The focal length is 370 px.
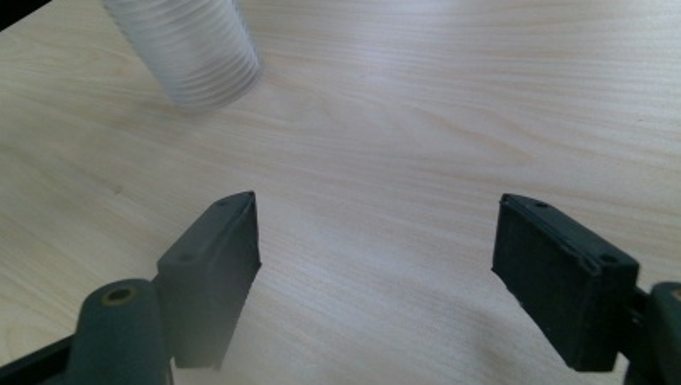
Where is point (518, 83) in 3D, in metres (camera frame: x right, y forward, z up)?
(0.095, 0.194, 0.058)

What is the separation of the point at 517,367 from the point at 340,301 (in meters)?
0.064

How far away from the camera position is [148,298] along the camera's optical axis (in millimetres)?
63

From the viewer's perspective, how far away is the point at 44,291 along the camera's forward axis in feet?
0.593

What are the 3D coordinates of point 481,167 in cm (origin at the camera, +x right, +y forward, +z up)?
(6.5, 16.7, 1.2)

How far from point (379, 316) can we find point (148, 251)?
120mm

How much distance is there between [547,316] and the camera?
0.261 ft

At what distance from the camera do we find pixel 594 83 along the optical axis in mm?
182

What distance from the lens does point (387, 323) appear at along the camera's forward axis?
0.134m

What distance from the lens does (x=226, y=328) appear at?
77 mm

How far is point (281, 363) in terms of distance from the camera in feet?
0.439

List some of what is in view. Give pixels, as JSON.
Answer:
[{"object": "clear plastic cup", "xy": [185, 49]}]

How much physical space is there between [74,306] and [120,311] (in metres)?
0.146

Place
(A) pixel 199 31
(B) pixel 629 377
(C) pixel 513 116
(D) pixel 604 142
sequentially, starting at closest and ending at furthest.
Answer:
(B) pixel 629 377 → (D) pixel 604 142 → (C) pixel 513 116 → (A) pixel 199 31

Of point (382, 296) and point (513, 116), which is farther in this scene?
point (513, 116)

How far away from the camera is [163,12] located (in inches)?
7.67

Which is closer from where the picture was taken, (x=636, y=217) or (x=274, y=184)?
(x=636, y=217)

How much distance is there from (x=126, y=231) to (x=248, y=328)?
0.314ft
